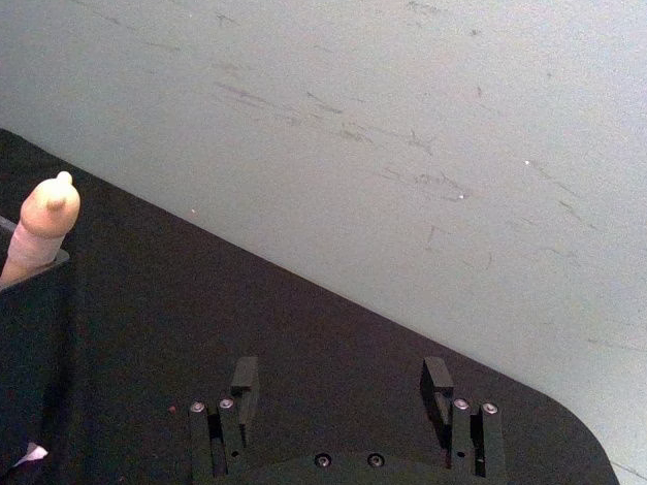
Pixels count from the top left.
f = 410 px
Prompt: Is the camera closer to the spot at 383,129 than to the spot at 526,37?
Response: no

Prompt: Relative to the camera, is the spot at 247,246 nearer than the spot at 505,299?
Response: no

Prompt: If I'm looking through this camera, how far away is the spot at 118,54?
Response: The spot at 118,54 is at a depth of 42.8 centimeters.

